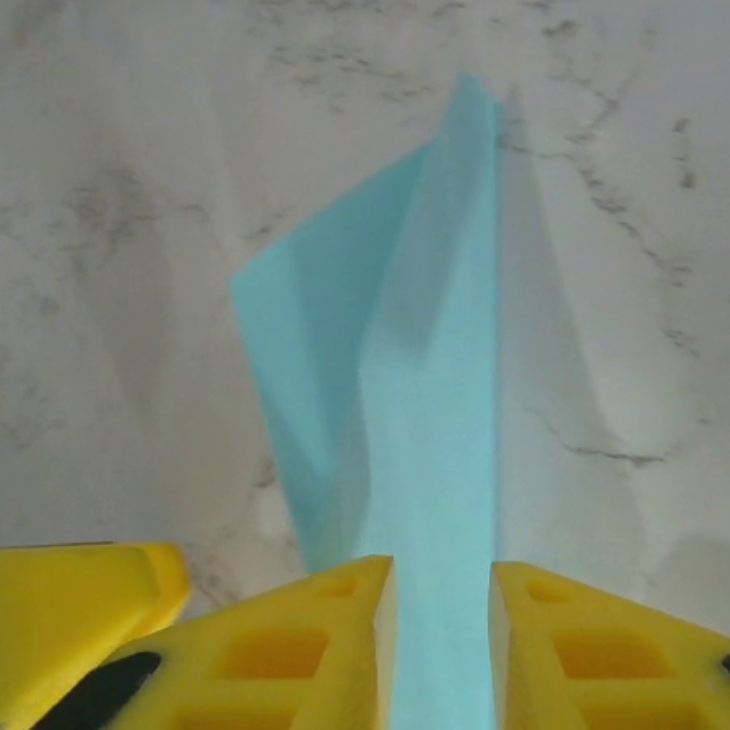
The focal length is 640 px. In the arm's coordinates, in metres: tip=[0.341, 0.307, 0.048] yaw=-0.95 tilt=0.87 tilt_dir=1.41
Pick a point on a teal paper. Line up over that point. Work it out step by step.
Teal paper: at (410, 373)
Spot straight below the gripper: (567, 558)
Error right in the image ~ -0.037 m
Error up in the image ~ 0.036 m
Image right, in the arm's axes = (cos(yaw), sin(yaw)) = (cos(-0.95), sin(-0.95)) = (0.582, -0.813)
Image up, in the arm's axes = (-sin(yaw), cos(yaw)) = (0.813, 0.582)
Move = error right * image right + error up * image up = -0.037 * (0.582, -0.813) + 0.036 * (0.813, 0.582) = (0.008, 0.051) m
New position = tip + move = (0.341, 0.307) + (0.008, 0.051) = (0.349, 0.358) m
Distance to move = sqrt(0.008**2 + 0.051**2) = 0.052 m
Already lined up (within 0.02 m)? 0.052 >= 0.02, so no
